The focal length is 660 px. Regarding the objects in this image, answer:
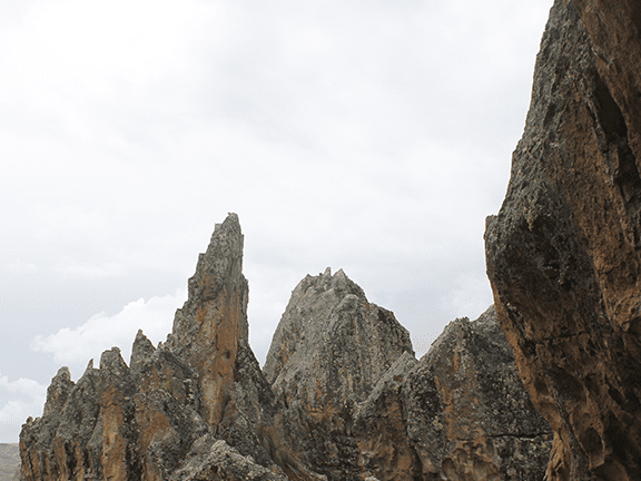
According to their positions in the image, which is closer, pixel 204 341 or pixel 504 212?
pixel 504 212

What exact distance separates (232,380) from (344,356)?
1885 cm

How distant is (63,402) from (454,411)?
26.9 m

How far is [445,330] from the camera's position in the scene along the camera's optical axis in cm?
4210

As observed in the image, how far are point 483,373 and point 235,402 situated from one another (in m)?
22.6

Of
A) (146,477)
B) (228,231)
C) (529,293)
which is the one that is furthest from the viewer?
(228,231)

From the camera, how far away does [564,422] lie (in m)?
23.9

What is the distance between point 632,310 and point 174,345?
47.3 meters

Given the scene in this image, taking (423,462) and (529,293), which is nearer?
(529,293)

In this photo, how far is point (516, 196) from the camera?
2143 centimetres

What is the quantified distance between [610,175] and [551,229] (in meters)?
3.64

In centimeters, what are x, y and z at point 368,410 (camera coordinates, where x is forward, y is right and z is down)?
(4645, 342, 1209)

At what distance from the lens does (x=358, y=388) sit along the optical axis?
70.4 m

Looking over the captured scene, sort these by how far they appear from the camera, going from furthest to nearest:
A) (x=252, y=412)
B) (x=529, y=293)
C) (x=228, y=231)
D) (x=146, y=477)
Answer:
1. (x=228, y=231)
2. (x=252, y=412)
3. (x=146, y=477)
4. (x=529, y=293)

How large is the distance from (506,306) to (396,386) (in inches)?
944

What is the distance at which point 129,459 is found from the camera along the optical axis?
36782 mm

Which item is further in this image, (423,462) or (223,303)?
(223,303)

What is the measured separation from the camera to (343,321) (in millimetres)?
75080

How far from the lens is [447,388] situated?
39481mm

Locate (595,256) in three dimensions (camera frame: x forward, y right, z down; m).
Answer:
(18.18, 7.52, 0.46)

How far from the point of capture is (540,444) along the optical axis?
36458 millimetres

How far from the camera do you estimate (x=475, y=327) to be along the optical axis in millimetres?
40746

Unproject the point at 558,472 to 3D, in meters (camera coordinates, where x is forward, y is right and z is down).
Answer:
(26.44, 9.56, 9.37)
